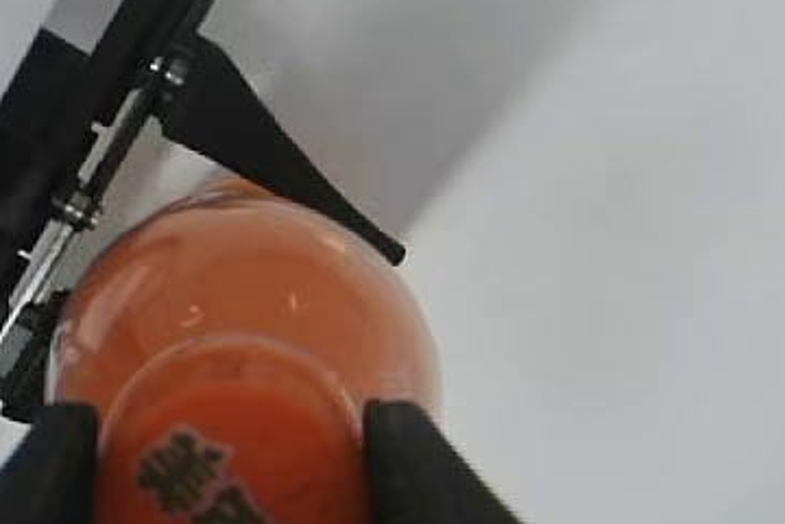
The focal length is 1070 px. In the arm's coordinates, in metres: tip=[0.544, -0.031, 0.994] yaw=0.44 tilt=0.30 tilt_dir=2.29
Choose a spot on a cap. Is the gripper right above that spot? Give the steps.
Cap: at (236, 487)
Spot straight below the gripper: (234, 485)
Offset right in the image ≈ 0.001 m
Offset up in the image ≈ 0.005 m
Image right, in the arm's axes = (cos(yaw), sin(yaw)) = (cos(0.44), sin(0.44)) = (0.905, 0.426)
Image up, in the arm's axes = (-sin(yaw), cos(yaw)) = (-0.426, 0.905)
Move = offset right * image right + offset up * image up = 0.001 * (0.905, 0.426) + 0.005 * (-0.426, 0.905) = (-0.001, 0.005) m
Target = tip + move = (0.544, -0.031) + (-0.001, 0.005) = (0.543, -0.026) m
Distance to move = sqrt((-0.001)^2 + 0.005^2) = 0.005 m
Lined up (within 0.02 m)? 0.005 < 0.02, so yes
